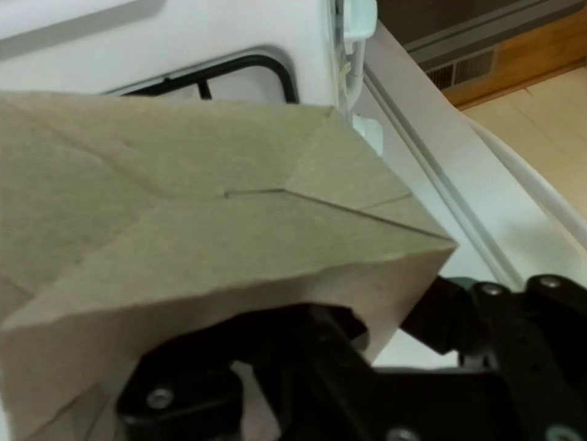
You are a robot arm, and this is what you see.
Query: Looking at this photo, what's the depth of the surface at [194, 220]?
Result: Close to 11.3 centimetres.
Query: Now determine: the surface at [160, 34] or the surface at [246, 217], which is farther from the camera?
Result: That's the surface at [160, 34].
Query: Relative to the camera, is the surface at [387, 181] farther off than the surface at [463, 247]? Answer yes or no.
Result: no
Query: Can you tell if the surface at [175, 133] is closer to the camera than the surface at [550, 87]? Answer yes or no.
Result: yes
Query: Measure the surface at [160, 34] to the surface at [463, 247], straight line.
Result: ~38.7 centimetres
